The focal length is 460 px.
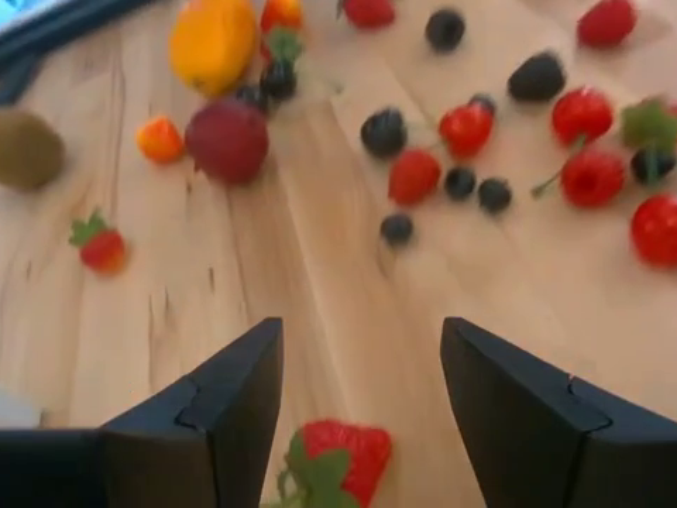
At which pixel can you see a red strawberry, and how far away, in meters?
[342,459], 0.142 meters

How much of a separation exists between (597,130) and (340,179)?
0.403 feet

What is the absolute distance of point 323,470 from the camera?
13.9 cm

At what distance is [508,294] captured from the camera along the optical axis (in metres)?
0.183

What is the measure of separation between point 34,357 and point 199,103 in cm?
20.2

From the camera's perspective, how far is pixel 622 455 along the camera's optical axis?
0.052 meters

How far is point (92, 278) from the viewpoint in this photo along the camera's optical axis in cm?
26.3

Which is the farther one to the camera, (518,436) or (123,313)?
(123,313)

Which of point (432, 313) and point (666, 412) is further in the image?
point (432, 313)

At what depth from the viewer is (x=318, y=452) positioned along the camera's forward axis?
0.143m

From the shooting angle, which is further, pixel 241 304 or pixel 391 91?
pixel 391 91

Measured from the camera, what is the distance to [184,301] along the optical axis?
0.233 meters

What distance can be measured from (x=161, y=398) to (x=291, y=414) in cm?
12.5

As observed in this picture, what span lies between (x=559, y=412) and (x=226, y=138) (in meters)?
0.216

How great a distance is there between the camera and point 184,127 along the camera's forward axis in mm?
325

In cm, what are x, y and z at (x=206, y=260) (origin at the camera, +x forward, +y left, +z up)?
(24.5, 7.1, -0.3)

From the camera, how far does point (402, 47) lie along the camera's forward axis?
0.299m

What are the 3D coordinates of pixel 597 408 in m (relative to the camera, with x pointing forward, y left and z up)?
(0.064, -0.036, -0.022)

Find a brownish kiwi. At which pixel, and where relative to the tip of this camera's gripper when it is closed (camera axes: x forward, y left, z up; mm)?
[9, 148], offset (204, 239, 94)
